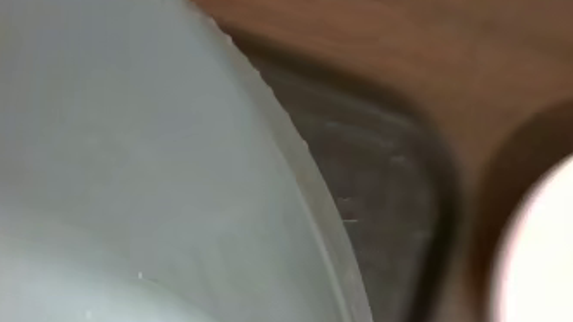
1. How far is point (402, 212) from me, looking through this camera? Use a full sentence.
The estimated depth of point (402, 212) from the camera is 29 cm.
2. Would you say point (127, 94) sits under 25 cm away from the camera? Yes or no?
yes
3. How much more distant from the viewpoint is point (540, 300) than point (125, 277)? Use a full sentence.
The offset in depth of point (540, 300) relative to point (125, 277) is 16 cm.
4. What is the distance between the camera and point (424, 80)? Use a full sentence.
The camera's distance to point (424, 80) comes out to 30 cm.
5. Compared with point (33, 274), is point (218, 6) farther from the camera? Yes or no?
yes
